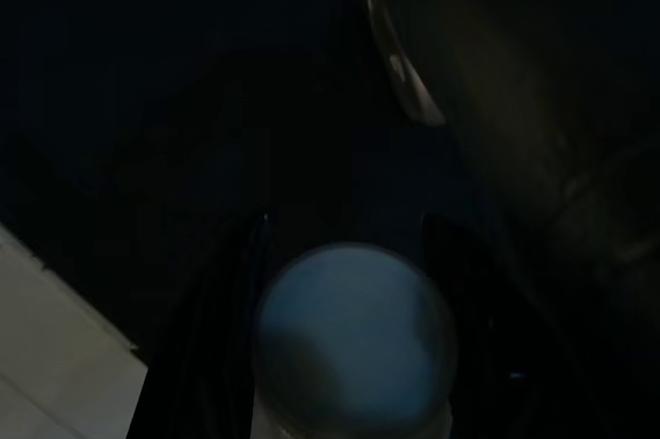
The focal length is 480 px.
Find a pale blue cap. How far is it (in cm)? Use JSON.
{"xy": [354, 341], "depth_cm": 8.4}
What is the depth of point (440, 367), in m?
0.08
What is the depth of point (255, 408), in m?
0.08
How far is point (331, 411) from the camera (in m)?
0.08
